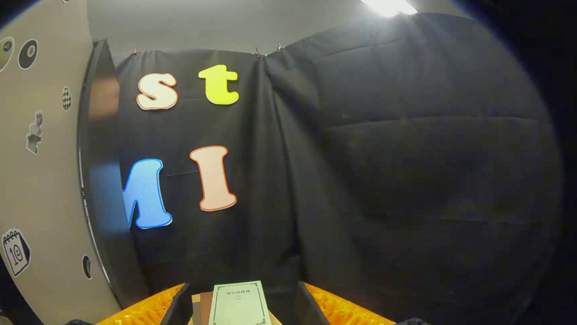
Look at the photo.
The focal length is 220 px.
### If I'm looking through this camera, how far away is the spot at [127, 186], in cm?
59.6 cm.

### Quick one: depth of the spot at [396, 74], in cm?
66.6 cm.

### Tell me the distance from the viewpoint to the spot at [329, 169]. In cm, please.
84.3 cm.

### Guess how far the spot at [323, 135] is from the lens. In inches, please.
33.1 in.

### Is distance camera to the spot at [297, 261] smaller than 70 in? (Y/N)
Y.

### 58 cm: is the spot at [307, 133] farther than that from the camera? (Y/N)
Y.

